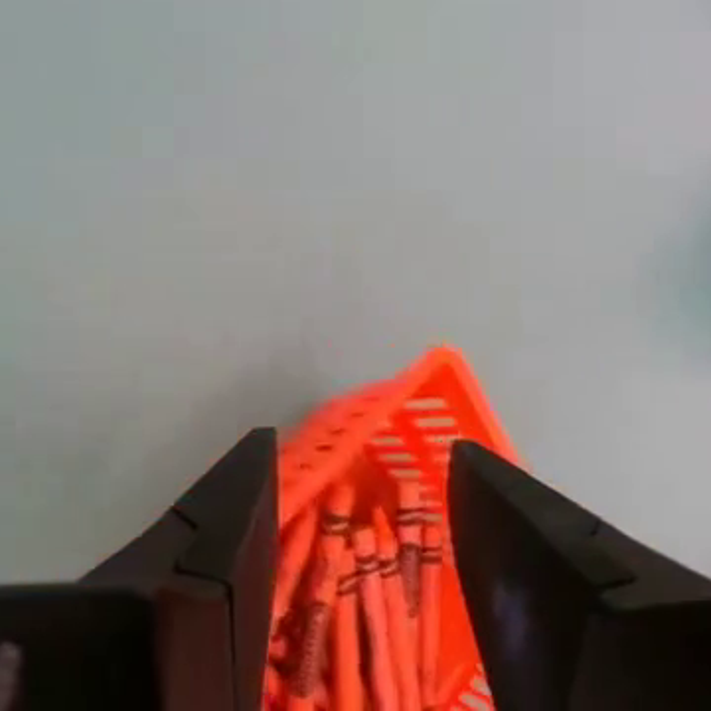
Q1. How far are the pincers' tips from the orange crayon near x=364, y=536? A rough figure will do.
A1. Roughly 100 mm.

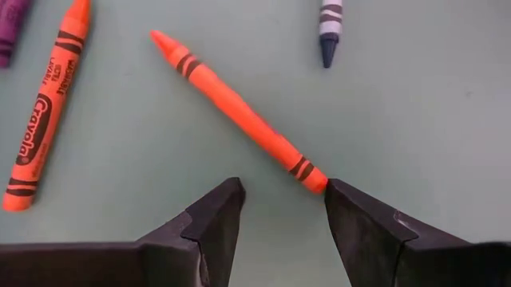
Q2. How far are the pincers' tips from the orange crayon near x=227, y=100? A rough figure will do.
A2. Roughly 44 mm.

